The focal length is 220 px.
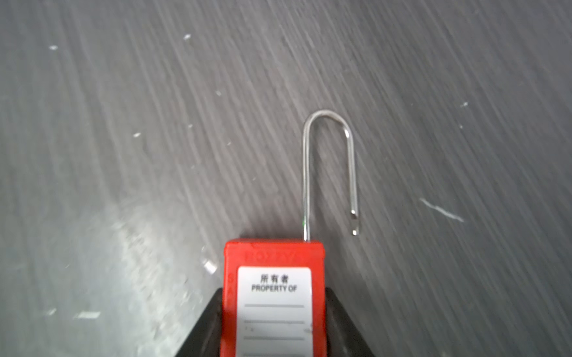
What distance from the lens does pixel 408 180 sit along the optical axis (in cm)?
11.6

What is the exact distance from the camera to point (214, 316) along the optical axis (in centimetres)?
7.6

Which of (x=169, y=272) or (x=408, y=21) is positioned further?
(x=408, y=21)

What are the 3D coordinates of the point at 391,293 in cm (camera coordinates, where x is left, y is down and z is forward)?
(-4.9, 5.1, 10.8)

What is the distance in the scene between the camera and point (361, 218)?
0.112 m

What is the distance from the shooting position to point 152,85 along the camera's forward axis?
11.3 centimetres

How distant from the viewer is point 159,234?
103 mm

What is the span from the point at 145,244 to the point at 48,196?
0.054 metres

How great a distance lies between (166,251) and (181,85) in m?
0.081

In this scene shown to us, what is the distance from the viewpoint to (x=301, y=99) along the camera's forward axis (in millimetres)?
118

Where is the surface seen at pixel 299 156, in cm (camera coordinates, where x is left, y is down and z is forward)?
(-0.6, -1.1, 11.4)

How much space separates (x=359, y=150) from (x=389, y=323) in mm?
78

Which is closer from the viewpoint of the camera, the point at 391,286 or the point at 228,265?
the point at 228,265

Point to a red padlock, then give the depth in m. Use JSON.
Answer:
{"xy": [272, 257], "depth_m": 0.084}

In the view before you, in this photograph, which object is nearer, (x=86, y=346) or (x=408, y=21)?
(x=86, y=346)

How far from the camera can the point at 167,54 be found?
0.380ft

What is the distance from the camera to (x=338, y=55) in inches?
4.85
